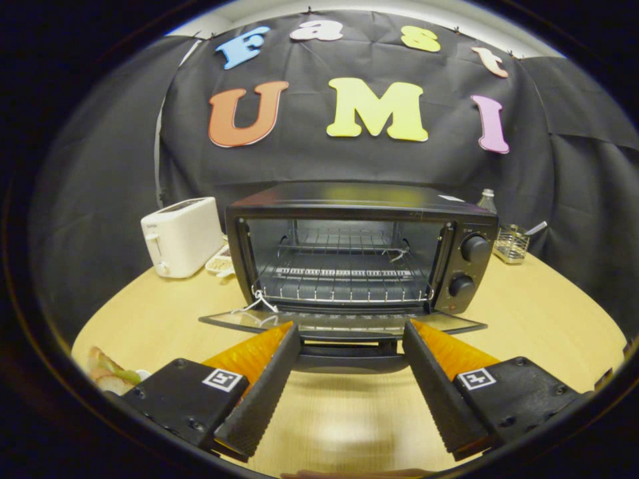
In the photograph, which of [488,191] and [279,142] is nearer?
[488,191]

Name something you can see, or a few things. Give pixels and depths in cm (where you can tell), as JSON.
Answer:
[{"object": "white string", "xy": [271, 306]}, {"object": "bottle", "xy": [487, 199], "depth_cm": 38.7}, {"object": "food", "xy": [110, 374]}, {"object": "door handle", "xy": [349, 356]}, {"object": "white pop-up toaster", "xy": [180, 236], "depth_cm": 40.9}, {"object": "wire holder", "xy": [511, 243]}]

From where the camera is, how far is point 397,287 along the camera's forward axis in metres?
0.336

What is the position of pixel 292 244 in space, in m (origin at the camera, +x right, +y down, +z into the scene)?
(-0.061, 0.013, 0.478)

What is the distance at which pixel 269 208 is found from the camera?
0.768 feet

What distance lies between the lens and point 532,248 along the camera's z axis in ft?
2.139

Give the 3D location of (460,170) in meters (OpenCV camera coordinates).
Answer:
(0.490, -0.289, 0.602)

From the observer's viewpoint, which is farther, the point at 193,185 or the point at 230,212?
the point at 193,185

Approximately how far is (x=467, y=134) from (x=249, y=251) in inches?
32.55

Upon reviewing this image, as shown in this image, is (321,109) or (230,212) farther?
(321,109)

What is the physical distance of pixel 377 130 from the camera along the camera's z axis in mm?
602

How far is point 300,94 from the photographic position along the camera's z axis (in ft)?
1.889

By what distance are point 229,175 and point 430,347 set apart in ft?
2.521

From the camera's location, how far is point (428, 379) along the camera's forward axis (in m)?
0.074

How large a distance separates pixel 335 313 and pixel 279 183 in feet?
1.724

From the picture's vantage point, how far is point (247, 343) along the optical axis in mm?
110

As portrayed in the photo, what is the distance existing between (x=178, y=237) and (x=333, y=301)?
370 millimetres

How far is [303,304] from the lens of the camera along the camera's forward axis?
0.314 m
